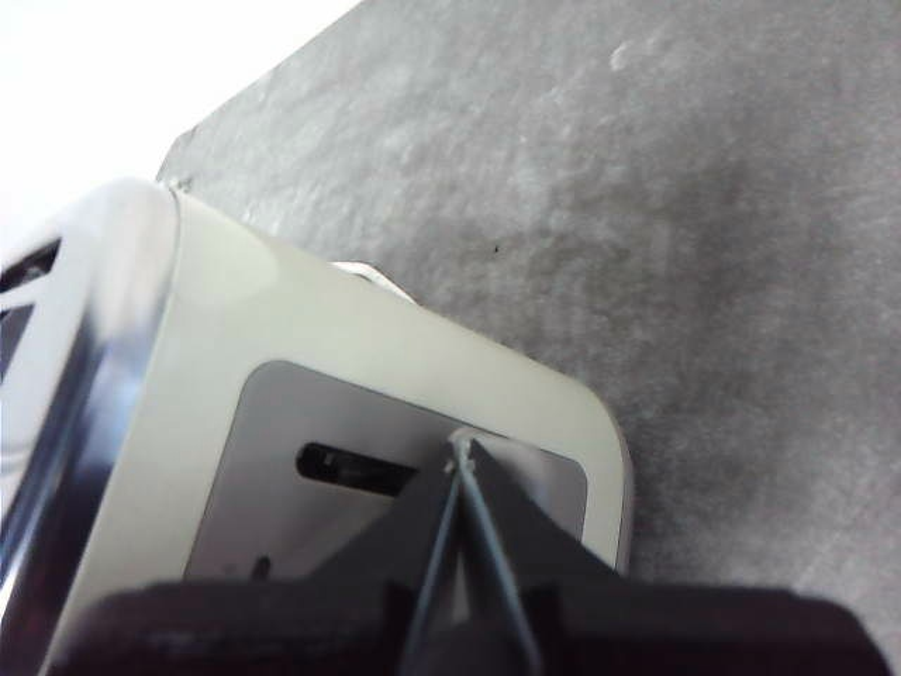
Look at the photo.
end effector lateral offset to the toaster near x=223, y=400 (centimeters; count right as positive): -4.5
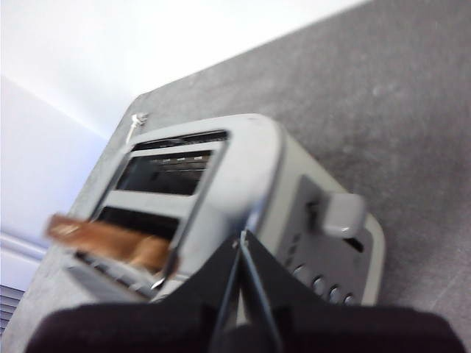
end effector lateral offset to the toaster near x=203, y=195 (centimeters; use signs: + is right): -2.5
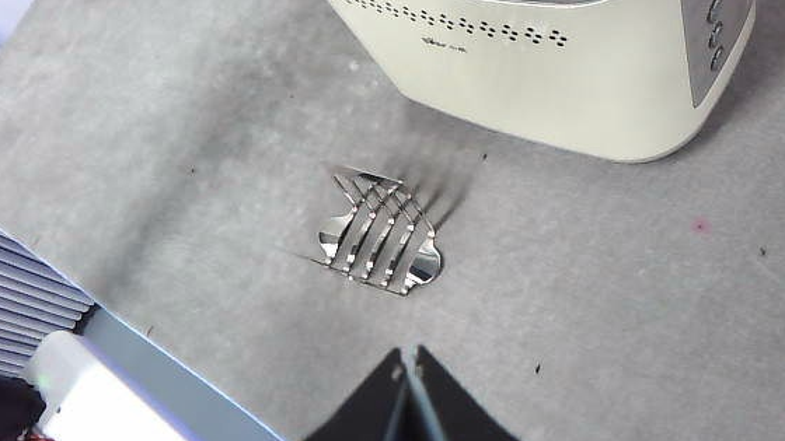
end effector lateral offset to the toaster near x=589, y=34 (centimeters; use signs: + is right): 8.4
